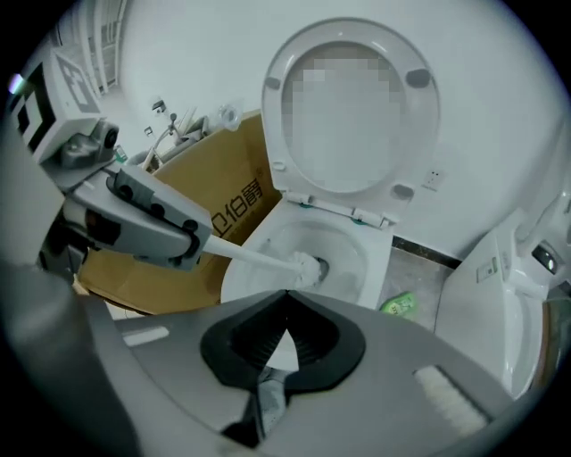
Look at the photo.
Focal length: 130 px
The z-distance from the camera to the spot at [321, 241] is 44.1cm.
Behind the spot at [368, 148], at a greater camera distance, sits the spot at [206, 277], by 18.2cm.
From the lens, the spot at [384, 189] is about 23.1cm away.
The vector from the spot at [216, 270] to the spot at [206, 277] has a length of 4.0cm.
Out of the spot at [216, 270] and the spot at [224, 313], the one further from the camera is the spot at [216, 270].
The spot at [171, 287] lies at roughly 29.6cm from the camera.
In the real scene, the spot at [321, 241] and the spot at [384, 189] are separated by 25.8cm, point to point.
